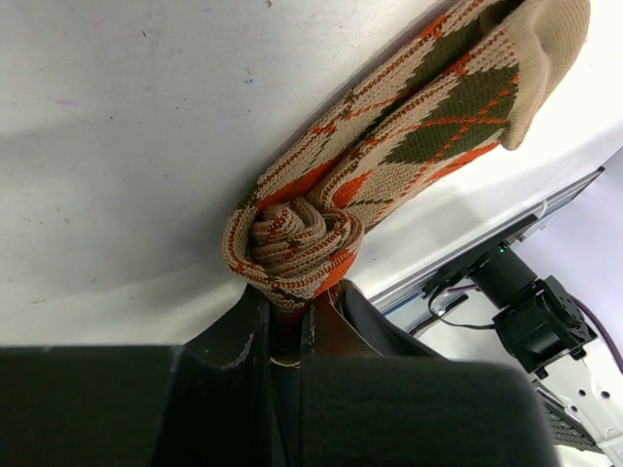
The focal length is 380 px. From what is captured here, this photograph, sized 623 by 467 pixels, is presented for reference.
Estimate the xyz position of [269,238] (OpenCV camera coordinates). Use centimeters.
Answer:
(-1.3, 0.1, 11.8)

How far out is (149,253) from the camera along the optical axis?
11.5 centimetres

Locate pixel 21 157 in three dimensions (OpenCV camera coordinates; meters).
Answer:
(-0.054, -0.015, 0.070)

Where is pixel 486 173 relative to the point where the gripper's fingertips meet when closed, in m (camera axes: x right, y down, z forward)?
(0.121, -0.059, 0.099)

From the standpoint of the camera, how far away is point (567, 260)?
2.252 feet

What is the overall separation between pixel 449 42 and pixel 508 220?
1.316 feet

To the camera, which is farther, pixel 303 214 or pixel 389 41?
pixel 303 214

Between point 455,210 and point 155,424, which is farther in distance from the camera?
point 455,210

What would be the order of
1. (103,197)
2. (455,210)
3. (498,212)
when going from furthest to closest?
(498,212) → (455,210) → (103,197)

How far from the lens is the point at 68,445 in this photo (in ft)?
0.09

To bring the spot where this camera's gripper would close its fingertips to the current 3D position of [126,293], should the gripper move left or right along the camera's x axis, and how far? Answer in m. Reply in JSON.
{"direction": "left", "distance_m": 0.055}

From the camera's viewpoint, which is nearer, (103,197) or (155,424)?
(155,424)

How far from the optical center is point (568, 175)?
44.6 centimetres

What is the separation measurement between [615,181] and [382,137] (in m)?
0.65

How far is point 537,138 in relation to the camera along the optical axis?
252 millimetres

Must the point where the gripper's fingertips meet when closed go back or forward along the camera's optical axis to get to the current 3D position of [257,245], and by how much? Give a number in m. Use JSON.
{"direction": "back", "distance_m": 0.027}

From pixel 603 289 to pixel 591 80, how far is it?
581 mm

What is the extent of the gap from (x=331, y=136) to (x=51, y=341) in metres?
0.11

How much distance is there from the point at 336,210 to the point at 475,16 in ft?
0.22

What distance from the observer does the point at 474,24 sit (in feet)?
0.34

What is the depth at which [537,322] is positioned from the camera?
0.42 metres

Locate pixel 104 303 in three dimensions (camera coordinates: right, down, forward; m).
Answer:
(-0.066, 0.022, 0.121)

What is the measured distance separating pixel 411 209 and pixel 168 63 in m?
0.17

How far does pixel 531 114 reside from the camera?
127mm

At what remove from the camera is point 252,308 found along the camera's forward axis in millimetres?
103

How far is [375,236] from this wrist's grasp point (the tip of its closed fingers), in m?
0.09

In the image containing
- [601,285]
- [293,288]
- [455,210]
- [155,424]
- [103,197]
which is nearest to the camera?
[155,424]
